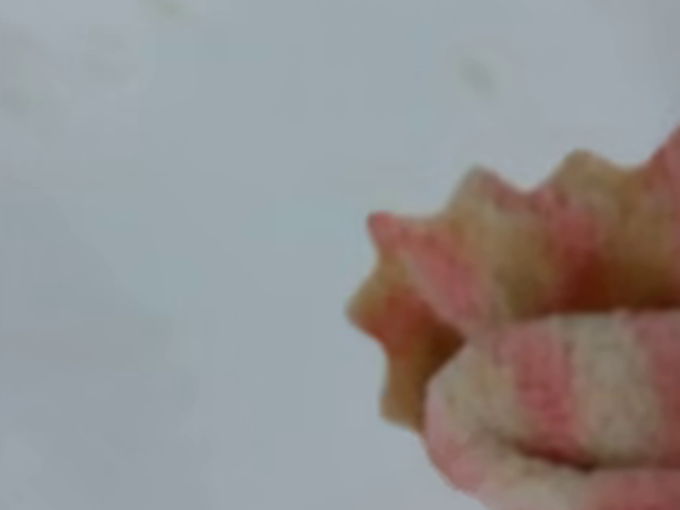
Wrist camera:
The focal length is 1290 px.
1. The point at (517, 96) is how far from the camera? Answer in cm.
I'd say 24.0 cm.
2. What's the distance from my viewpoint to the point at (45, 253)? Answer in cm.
About 24.4 cm.
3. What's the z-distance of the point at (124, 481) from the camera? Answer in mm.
241 mm or so.
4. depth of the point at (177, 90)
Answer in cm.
Its depth is about 24.4 cm.
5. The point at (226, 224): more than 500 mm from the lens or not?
Nope
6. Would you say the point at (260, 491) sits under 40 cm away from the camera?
Yep
